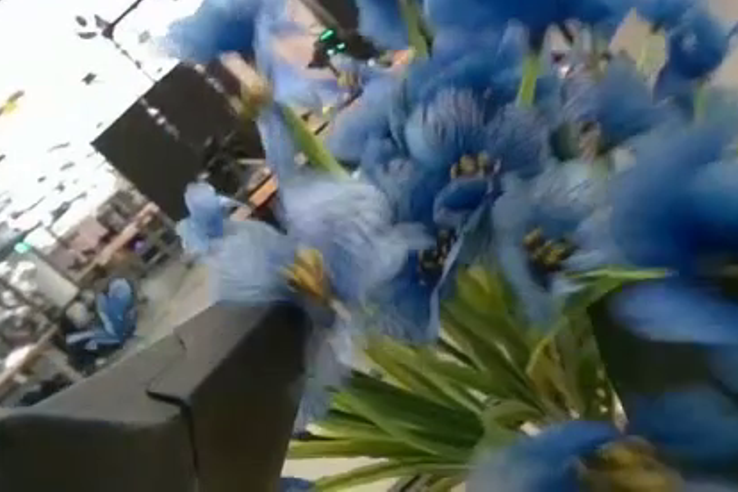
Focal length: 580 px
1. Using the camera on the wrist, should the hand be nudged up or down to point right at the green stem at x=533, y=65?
up
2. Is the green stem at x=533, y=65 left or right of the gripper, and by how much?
0.009 meters to the right
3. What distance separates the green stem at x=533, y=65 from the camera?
0.093 meters
